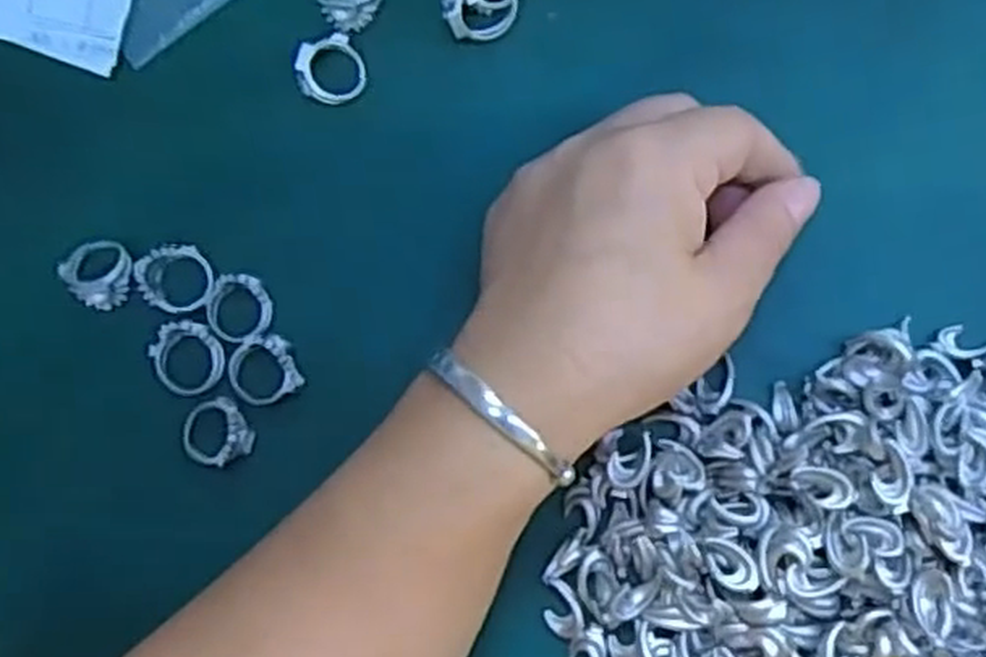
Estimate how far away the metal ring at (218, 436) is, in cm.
30.7
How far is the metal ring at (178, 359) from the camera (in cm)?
30.6
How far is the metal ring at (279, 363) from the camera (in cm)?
30.8
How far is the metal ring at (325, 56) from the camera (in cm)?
31.2
